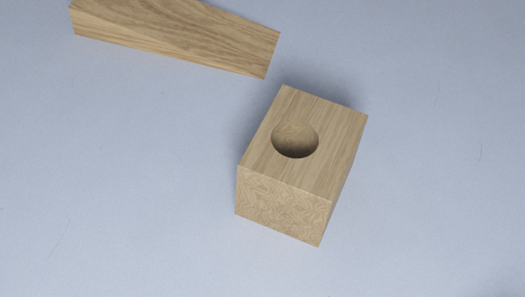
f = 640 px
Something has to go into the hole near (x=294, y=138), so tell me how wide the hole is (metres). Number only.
0.04
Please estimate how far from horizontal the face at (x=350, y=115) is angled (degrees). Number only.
0
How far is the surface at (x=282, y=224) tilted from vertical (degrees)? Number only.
0
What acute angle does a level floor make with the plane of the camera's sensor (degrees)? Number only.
36
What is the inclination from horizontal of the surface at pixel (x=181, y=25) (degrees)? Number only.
10
